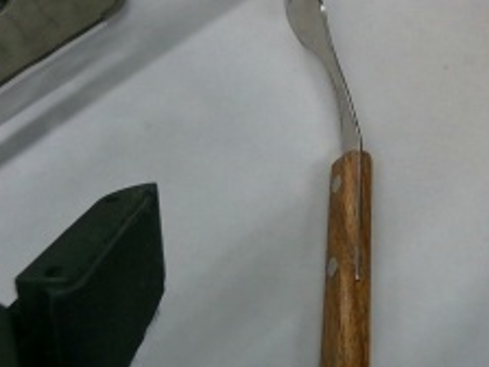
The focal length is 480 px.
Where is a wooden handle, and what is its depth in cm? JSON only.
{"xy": [346, 320], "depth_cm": 13.7}
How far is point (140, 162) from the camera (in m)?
0.16
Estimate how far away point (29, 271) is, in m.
0.07
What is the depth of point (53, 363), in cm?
6.4
